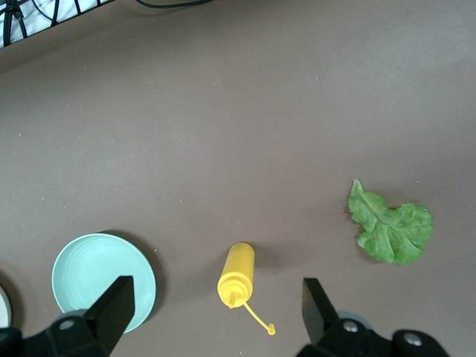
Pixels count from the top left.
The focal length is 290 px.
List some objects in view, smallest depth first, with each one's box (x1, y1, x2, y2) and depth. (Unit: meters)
- yellow squeeze bottle: [217, 242, 275, 335], 0.376 m
- green lettuce leaf: [348, 180, 433, 265], 0.489 m
- light green plate: [52, 234, 156, 332], 0.542 m

